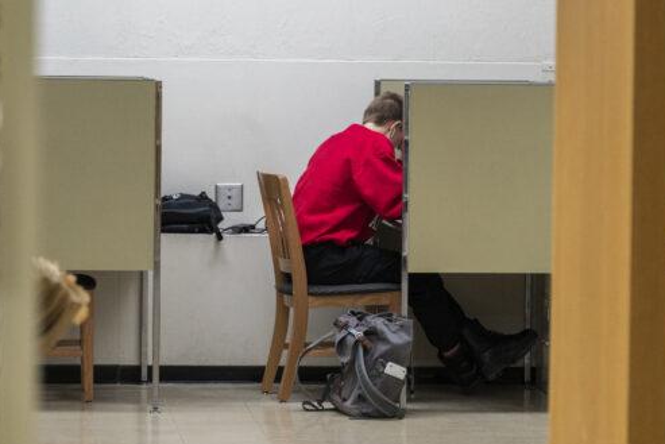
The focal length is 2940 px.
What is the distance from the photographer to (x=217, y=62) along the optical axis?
497 inches

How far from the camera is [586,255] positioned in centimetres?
459

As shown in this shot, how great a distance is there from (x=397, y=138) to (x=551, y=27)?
142 cm

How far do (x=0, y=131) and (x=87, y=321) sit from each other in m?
9.28

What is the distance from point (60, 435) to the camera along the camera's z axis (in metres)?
9.95

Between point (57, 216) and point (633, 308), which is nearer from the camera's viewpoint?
point (633, 308)

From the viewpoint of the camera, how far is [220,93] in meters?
12.6

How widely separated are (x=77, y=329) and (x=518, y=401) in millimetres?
1908

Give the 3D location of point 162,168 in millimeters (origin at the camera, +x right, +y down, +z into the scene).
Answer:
(-730, -232, 12610)

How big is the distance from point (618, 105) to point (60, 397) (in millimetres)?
7585

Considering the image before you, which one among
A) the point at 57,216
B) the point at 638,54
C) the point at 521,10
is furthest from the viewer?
the point at 521,10

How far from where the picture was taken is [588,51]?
14.9 feet

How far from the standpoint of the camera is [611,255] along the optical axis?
4298 millimetres

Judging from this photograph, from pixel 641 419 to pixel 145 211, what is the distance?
22.7 feet

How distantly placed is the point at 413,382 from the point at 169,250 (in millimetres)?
1171

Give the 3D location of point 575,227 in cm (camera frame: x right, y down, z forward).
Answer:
(39, 1, 471)

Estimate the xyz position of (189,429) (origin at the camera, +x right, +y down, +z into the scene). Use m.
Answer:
(-0.50, 0.73, 10.27)

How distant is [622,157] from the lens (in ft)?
13.7

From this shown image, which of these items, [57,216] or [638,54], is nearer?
[638,54]

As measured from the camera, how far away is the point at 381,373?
10815 mm

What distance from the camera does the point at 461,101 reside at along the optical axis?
1118 cm

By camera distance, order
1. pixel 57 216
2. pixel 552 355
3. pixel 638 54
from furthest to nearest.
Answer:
pixel 57 216, pixel 552 355, pixel 638 54

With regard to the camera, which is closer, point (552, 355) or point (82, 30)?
point (552, 355)
